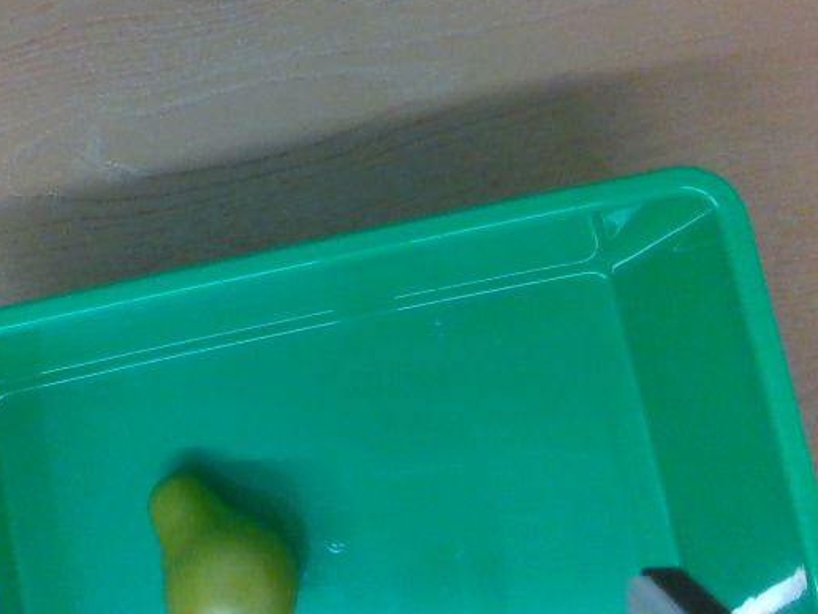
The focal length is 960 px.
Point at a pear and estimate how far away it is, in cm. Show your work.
Location: (225, 562)
Edge pixels: (160, 543), (284, 543)
Size in the image = 284 − 160 = 124 px
Physical size ≈ 6.4 cm
Depth = focal length × physical size ÷ size in the image = 960 × 6.4 ÷ 124 = 49.5 cm
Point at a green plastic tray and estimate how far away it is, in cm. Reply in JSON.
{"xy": [507, 407], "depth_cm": 51.2}
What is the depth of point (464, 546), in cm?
50.7
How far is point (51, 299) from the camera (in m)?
0.411
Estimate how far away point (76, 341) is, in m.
0.506
